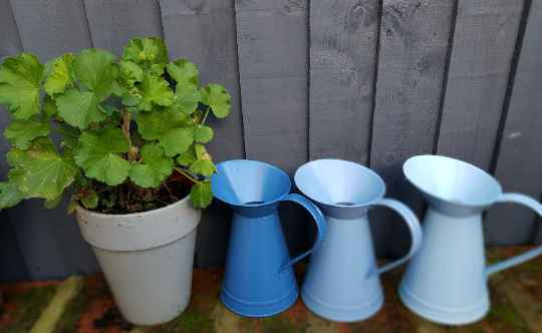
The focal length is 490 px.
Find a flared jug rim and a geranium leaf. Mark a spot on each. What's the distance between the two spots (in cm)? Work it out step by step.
Flared jug rim: at (471, 169), depth ≈ 62.6 cm
Geranium leaf: at (41, 169), depth ≈ 56.4 cm
Difference in the image plane ≈ 52.1 cm
Depth difference = 62.6 − 56.4 = 6.2 cm
Total distance = √(difference in the image plane² + depth difference²) = √(52.1² + 6.2²) = 52.5 cm
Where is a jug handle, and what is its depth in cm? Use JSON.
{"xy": [316, 219], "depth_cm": 60.2}
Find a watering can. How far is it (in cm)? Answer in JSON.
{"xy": [348, 240], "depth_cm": 61.5}
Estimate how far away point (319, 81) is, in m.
0.66
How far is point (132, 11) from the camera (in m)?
0.63
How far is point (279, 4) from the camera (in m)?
0.63
